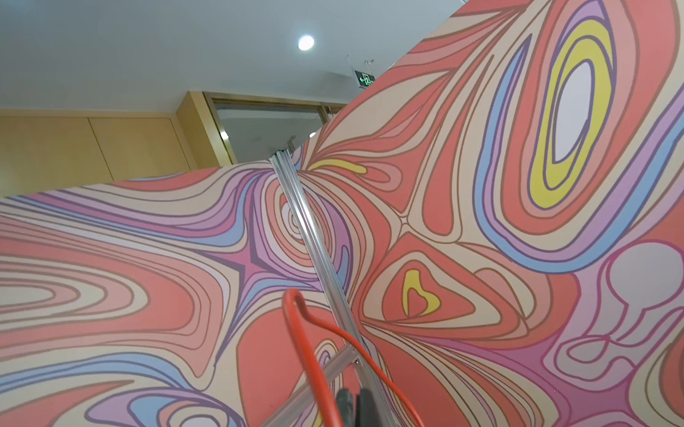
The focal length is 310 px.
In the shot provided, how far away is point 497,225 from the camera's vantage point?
52.7 centimetres

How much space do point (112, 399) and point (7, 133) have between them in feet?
6.533

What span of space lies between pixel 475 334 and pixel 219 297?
0.509 m

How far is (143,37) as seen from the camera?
67.35 inches

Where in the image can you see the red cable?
(312, 366)

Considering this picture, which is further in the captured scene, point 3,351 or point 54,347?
point 54,347

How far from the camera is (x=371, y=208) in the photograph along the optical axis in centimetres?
67.8

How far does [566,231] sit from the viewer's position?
18.50 inches

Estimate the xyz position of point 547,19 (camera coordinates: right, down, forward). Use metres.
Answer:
(0.287, -0.252, 0.439)

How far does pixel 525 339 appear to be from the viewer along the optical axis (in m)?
0.534

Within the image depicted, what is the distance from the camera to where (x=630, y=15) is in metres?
0.391

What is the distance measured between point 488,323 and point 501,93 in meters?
0.380

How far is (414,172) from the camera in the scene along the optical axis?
59.9 centimetres

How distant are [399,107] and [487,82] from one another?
0.155m

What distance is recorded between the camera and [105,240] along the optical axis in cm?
52.0

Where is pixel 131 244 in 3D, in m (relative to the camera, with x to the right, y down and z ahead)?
(-0.361, 0.051, 0.542)

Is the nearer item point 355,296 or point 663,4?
point 663,4

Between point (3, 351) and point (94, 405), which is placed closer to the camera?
point (3, 351)
